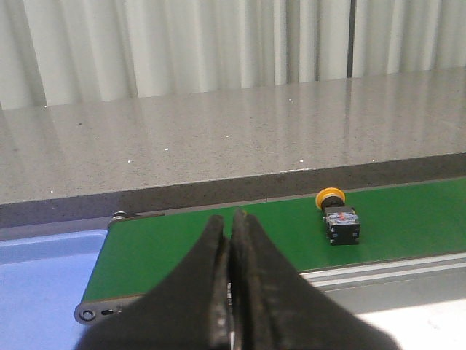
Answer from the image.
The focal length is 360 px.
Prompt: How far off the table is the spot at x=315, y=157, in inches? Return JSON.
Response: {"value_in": 0.0}

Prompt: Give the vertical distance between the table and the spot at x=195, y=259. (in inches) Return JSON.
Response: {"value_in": 7.4}

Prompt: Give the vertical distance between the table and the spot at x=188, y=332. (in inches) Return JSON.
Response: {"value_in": 7.7}

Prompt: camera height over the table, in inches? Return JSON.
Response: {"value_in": 9.5}

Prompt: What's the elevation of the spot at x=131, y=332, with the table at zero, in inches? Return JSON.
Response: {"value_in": 7.7}

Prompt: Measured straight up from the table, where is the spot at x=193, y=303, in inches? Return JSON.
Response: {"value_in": 7.6}

